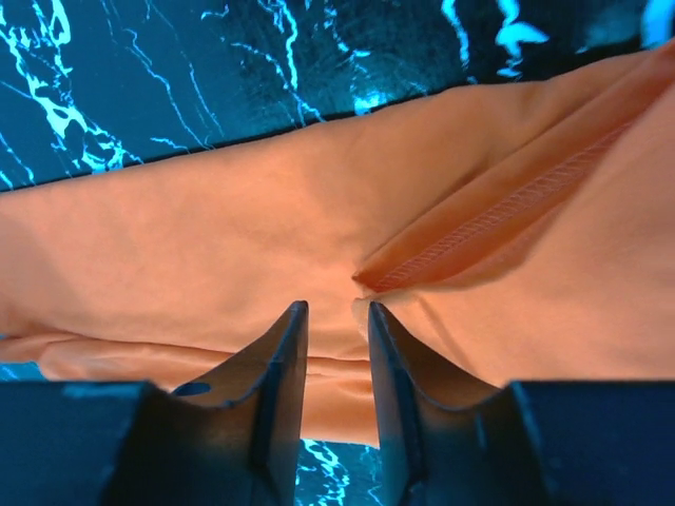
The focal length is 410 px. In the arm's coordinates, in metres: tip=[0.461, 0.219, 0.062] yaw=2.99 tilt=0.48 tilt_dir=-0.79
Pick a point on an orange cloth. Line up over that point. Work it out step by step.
Orange cloth: pixel (502, 213)
Going straight down, the gripper lands at: (376, 249)
Offset right in the image ≈ 0.049 m
Offset up in the image ≈ 0.027 m
Image right, in the arm's axes = (cos(yaw), sin(yaw)) = (cos(2.99), sin(2.99)) = (-0.989, 0.151)
Image up, in the arm's axes = (-sin(yaw), cos(yaw)) = (-0.151, -0.989)
Move = offset right × image right + offset up × image up = 0.049 × (-0.989, 0.151) + 0.027 × (-0.151, -0.989) = (-0.053, -0.019) m
Target = tip + move = (0.461, 0.219) + (-0.053, -0.019) = (0.408, 0.200) m
Length of the move = √((-0.053)² + (-0.019)²) = 0.056 m
Already lined up (within 0.02 m)? 0.056 ≥ 0.02, so no
